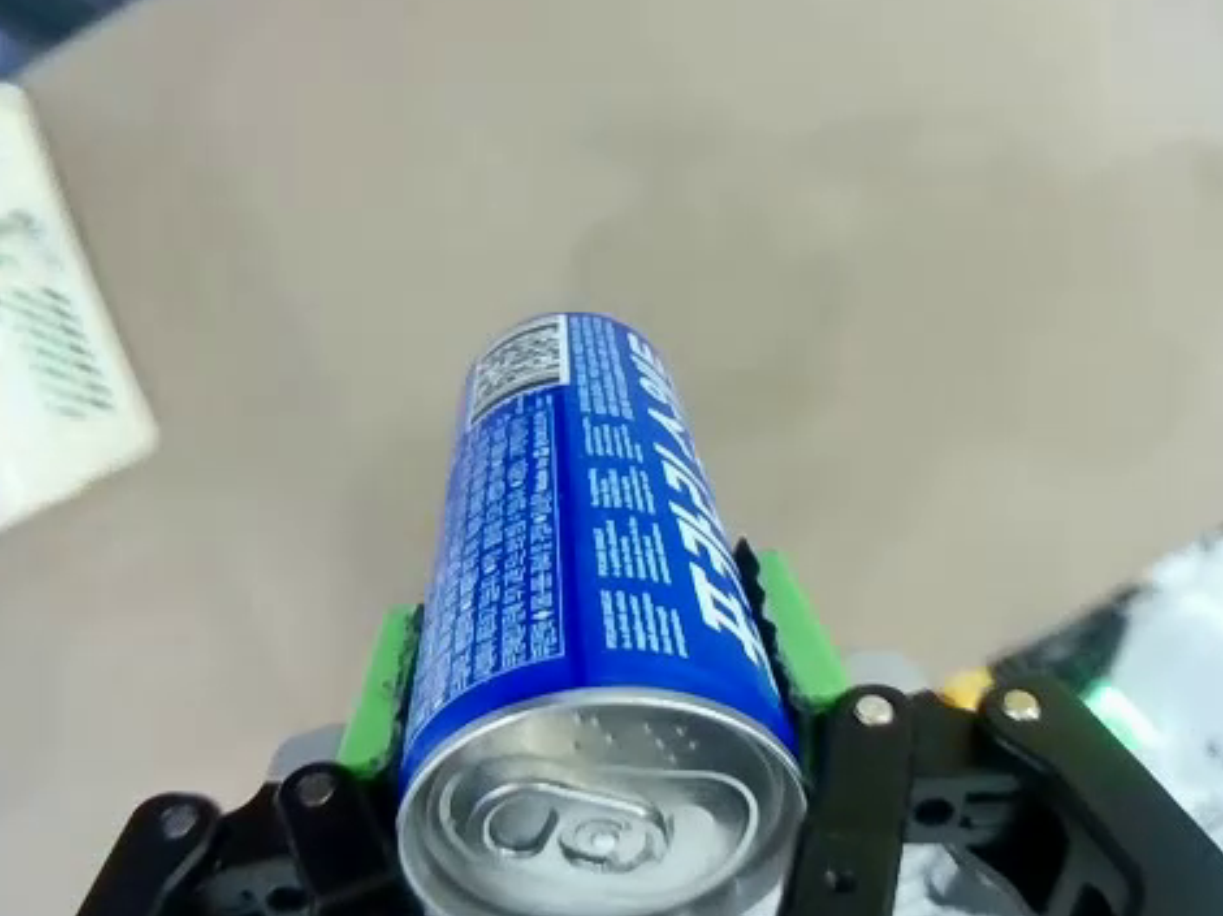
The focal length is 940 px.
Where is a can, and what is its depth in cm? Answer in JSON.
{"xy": [599, 771], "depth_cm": 10.0}
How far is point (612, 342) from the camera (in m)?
0.194
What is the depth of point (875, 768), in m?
0.095
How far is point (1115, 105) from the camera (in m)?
0.514
